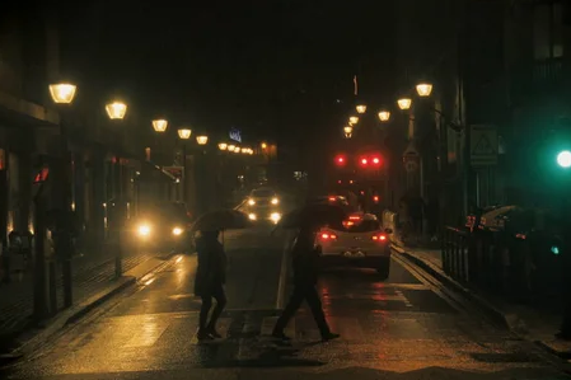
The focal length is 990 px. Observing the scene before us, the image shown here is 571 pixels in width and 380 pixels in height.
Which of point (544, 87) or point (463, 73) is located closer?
point (544, 87)

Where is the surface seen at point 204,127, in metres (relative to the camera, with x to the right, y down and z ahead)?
(-5.32, -4.07, 64.95)

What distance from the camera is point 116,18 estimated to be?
143 ft

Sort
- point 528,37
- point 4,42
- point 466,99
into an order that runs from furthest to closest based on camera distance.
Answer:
point 466,99
point 528,37
point 4,42

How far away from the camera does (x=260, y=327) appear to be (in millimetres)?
15066

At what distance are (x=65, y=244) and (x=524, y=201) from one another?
729 inches

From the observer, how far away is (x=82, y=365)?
11.9 m

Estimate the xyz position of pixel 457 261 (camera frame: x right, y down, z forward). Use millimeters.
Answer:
(3900, 1618, 22448)

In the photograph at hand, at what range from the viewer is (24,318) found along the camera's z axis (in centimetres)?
1630

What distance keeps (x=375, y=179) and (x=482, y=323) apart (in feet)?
122

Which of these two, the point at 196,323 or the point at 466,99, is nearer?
the point at 196,323

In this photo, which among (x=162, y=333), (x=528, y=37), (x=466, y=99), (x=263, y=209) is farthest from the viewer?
(x=263, y=209)

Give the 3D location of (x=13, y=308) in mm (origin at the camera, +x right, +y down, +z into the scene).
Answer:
(-4861, 2113, 17831)

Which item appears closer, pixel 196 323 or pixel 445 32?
pixel 196 323

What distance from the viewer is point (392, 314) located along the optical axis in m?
16.5

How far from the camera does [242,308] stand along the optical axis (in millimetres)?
17786

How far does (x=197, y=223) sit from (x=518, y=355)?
191 inches

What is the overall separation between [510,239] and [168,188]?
43.8 metres

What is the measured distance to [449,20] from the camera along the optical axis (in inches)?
1709

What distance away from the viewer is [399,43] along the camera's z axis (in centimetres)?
6953

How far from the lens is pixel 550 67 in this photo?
28013mm

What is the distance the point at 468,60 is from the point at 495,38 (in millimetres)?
1240

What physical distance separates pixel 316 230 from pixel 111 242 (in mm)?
27087
